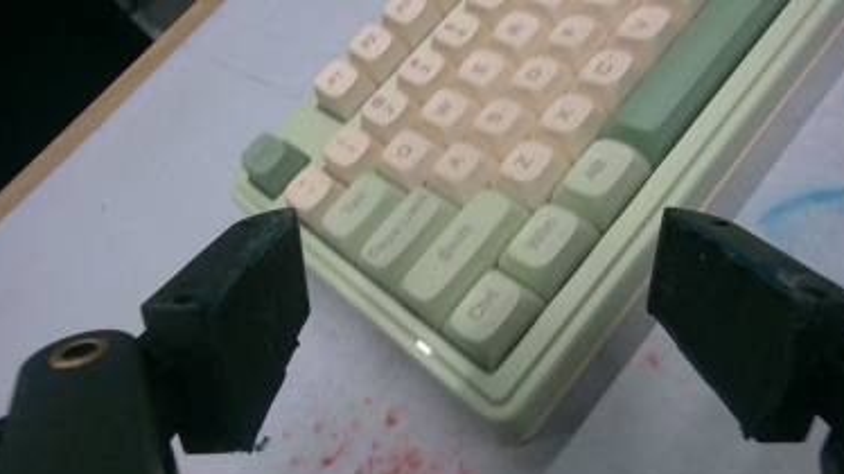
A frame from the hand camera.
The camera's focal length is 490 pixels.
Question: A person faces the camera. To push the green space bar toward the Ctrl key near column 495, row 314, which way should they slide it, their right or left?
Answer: Right

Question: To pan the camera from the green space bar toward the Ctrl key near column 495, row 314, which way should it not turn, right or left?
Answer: Right

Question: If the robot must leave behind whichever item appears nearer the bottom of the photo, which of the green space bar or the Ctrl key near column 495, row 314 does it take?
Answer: The green space bar

